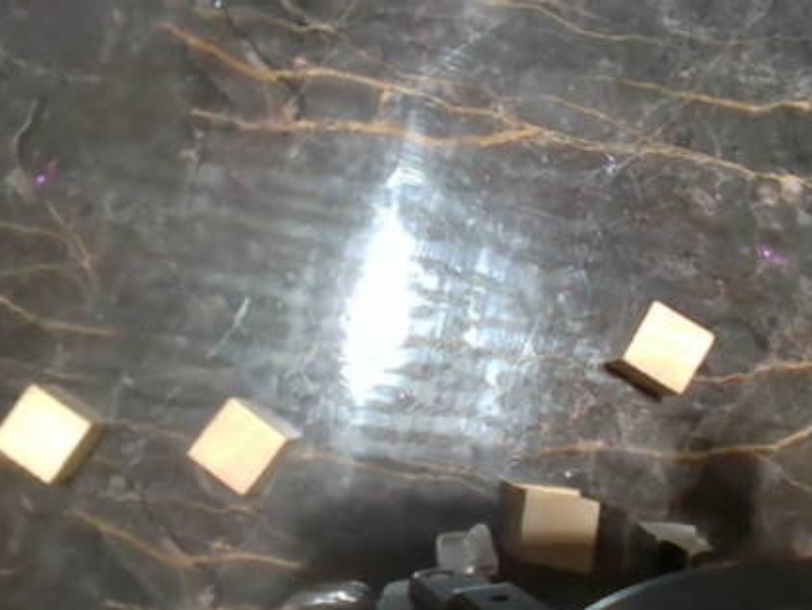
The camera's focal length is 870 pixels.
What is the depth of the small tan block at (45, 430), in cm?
23.0
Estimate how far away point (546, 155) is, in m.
0.268
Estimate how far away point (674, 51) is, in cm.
27.1
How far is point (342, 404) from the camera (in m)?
0.262
